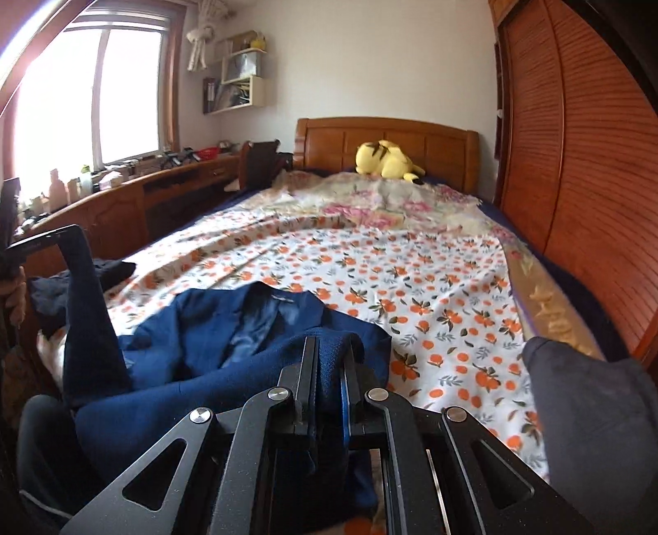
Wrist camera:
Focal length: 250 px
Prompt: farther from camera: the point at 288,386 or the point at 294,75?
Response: point at 294,75

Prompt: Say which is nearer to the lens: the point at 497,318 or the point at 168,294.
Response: point at 497,318

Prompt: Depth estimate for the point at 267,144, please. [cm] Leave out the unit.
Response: 144

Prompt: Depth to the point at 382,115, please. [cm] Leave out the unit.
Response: 164

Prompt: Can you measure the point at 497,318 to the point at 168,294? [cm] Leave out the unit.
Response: 69

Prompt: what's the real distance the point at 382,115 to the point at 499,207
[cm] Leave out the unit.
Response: 109

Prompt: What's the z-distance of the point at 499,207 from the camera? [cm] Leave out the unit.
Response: 128

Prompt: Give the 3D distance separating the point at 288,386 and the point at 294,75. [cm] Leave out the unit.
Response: 234

